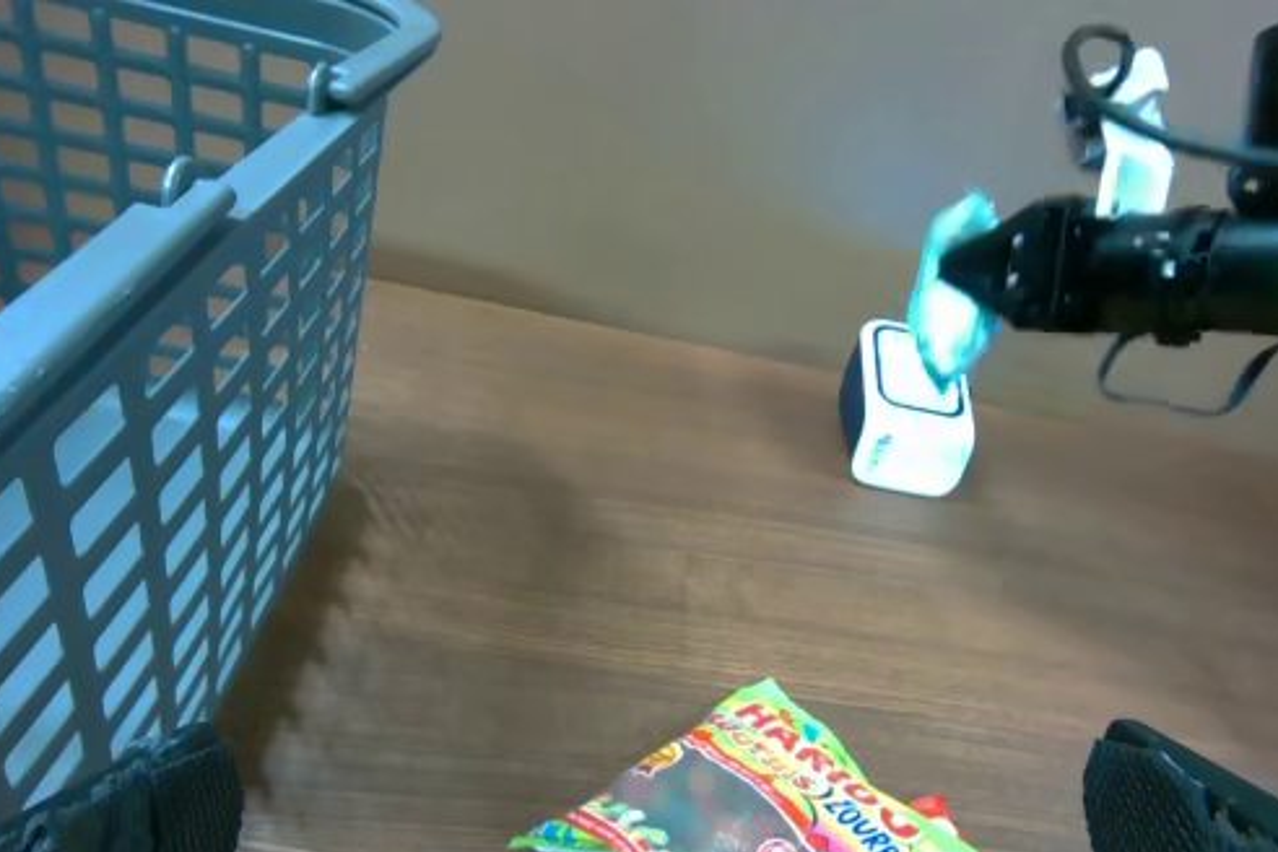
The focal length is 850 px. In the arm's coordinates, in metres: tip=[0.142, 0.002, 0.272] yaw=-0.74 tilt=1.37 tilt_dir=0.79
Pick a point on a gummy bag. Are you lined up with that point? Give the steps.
Gummy bag: at (759, 845)
Where the gripper would land, going straight down: below the image
Error right in the image ~ 0.096 m
Error up in the image ~ 0.129 m
Image right, in the arm's axes = (cos(yaw), sin(yaw)) = (cos(-0.74), sin(-0.74)) = (0.738, -0.674)
Image up, in the arm's axes = (-sin(yaw), cos(yaw)) = (0.674, 0.738)
Move = error right * image right + error up * image up = 0.096 * (0.738, -0.674) + 0.129 * (0.674, 0.738) = (0.158, 0.030) m
New position = tip + move = (0.142, 0.002) + (0.158, 0.030) = (0.300, 0.032) m
Length of the move = sqrt(0.158**2 + 0.030**2) = 0.161 m
Lined up (within 0.02 m)? 0.161 >= 0.02, so no
